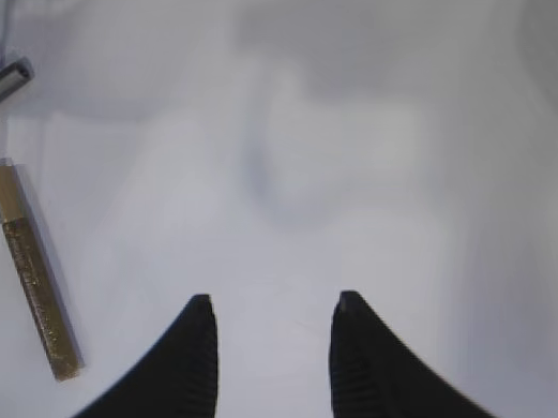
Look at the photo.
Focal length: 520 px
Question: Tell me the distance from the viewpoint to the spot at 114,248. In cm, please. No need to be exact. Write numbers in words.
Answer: thirty-one centimetres

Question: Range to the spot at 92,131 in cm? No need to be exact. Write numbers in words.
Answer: thirty-one centimetres

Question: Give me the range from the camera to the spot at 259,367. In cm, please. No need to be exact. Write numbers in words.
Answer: thirty-one centimetres

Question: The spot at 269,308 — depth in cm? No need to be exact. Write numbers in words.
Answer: thirty centimetres

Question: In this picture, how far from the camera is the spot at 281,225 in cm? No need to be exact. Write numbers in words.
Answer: thirty centimetres

